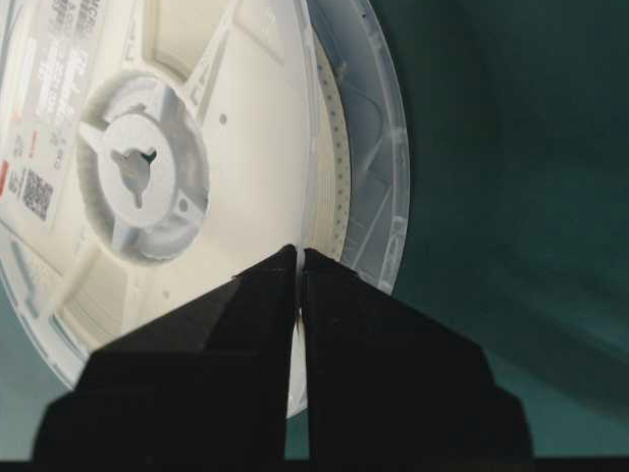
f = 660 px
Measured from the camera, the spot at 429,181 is 6.4 inches away.
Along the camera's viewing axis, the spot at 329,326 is 3.8 inches out.
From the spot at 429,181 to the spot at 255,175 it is 1.9 inches.
